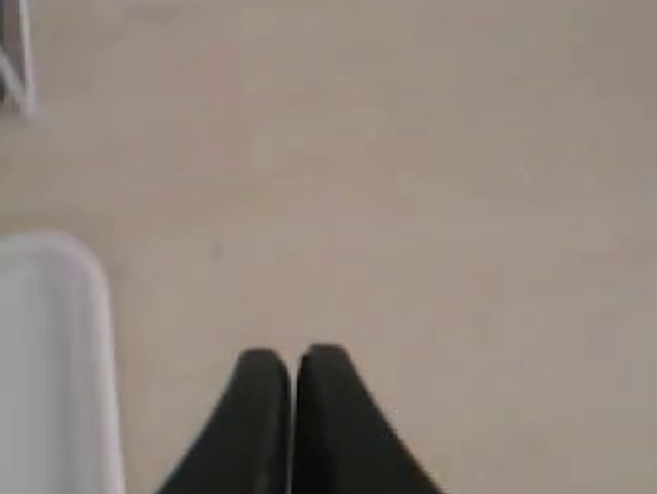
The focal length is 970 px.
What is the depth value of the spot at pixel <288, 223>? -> around 37.0 cm
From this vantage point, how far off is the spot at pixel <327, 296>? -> around 35.9 cm
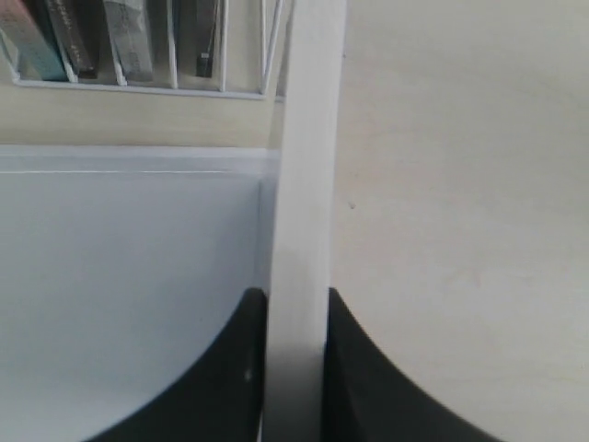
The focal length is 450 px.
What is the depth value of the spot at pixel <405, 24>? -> around 34.7 cm
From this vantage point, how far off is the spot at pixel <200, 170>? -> around 29.5 cm
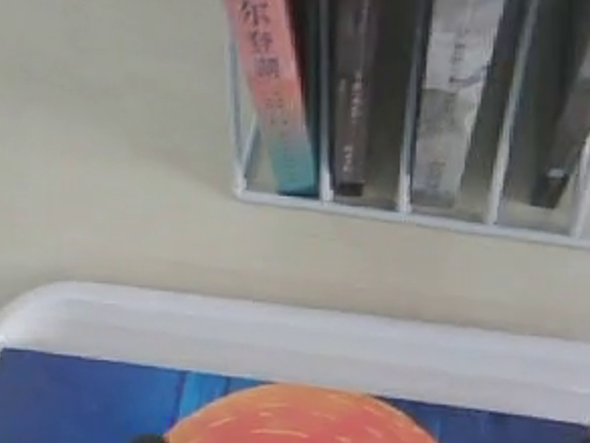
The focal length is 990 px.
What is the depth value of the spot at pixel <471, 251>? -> around 37.0 cm
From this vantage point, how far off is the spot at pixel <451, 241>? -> around 37.3 cm
